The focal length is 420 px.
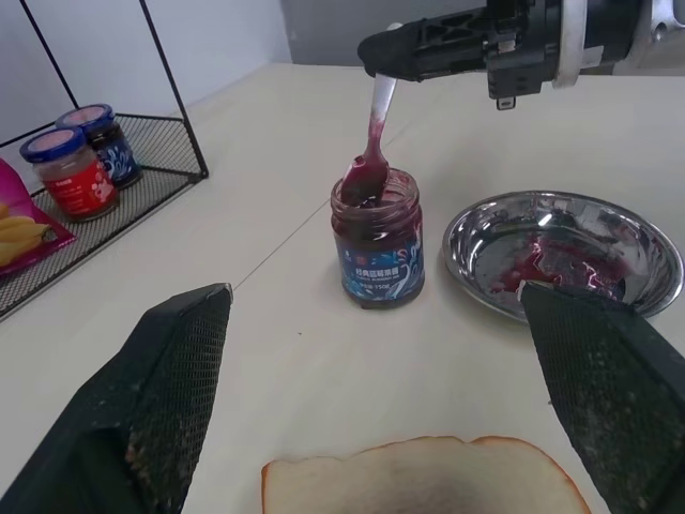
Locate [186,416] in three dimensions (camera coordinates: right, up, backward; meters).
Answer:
(-0.026, -0.026, -0.072)

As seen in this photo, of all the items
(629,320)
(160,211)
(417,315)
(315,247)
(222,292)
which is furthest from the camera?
(160,211)

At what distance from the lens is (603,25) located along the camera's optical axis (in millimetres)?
194

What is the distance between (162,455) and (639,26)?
0.816 feet

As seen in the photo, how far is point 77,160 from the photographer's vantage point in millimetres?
402

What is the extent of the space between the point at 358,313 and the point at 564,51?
7.21 inches

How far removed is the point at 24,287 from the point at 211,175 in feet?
0.69

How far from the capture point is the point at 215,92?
2.423 ft

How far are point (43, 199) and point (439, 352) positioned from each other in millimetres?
463

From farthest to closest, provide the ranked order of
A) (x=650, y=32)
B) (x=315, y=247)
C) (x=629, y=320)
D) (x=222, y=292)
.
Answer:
(x=315, y=247)
(x=650, y=32)
(x=222, y=292)
(x=629, y=320)

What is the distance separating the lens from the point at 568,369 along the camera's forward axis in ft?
0.26

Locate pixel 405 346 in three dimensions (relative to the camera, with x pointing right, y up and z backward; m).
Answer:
(0.038, -0.050, -0.253)

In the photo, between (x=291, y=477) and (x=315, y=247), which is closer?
(x=291, y=477)

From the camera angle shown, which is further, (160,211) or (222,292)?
(160,211)

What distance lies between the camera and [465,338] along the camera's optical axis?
0.822 ft

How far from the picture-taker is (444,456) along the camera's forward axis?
7.55 inches

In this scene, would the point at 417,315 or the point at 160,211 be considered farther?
the point at 160,211

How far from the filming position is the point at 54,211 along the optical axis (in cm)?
44.9

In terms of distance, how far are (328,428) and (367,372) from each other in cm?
4.0

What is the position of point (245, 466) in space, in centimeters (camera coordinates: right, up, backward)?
(-4.8, -10.1, -21.0)

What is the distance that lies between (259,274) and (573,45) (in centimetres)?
24.2

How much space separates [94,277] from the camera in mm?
356

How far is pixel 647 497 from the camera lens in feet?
0.21
